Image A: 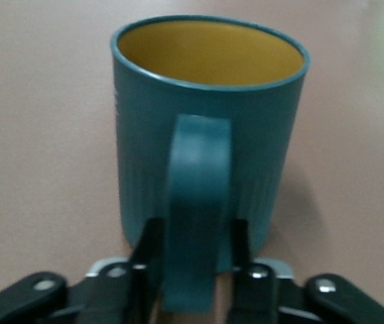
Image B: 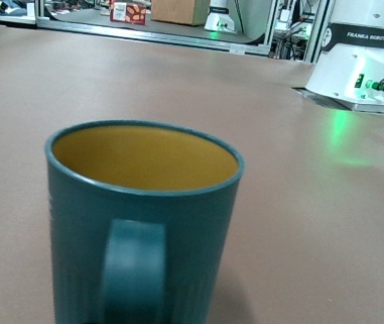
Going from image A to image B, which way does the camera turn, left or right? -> right
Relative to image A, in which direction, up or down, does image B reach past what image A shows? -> up
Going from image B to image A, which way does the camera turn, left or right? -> left
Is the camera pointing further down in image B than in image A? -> no
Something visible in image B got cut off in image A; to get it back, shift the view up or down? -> up
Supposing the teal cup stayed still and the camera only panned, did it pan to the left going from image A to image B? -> no
